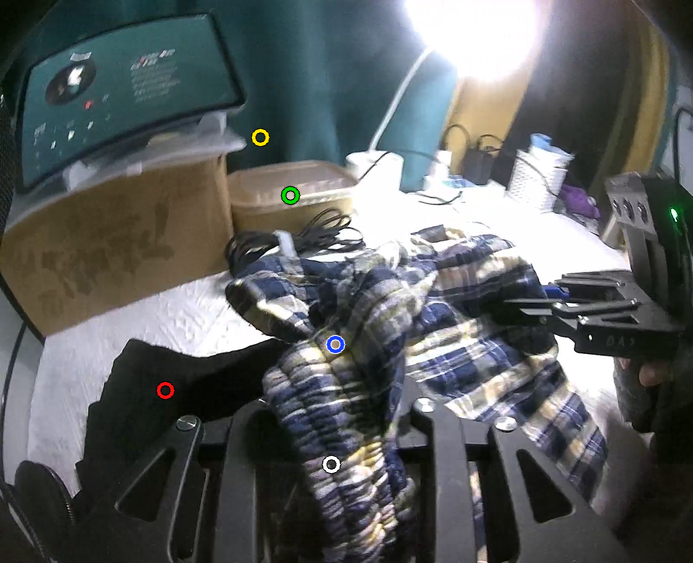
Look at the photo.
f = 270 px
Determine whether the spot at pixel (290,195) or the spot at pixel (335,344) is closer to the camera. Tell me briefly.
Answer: The spot at pixel (335,344), it seems.
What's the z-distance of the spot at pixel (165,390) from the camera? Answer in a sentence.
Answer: The spot at pixel (165,390) sits about 13.5 centimetres away.
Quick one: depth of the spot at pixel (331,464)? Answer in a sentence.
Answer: I'd say 6.3 centimetres.
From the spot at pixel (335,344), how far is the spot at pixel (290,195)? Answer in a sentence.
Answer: I get 23.0 centimetres.
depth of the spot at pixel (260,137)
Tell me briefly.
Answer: 30.8 centimetres.
